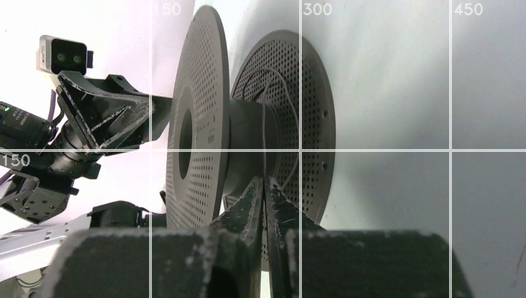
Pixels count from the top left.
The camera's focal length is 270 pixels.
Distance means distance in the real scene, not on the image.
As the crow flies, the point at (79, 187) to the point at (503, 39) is 905 millimeters.
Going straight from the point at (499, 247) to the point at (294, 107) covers 130 millimeters.
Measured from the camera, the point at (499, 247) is 79 millimeters away.
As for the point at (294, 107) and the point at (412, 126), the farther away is the point at (294, 107).
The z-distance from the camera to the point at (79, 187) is 746 millimeters.
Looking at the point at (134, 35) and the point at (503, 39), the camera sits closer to the point at (503, 39).
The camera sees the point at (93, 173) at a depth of 386 millimeters.
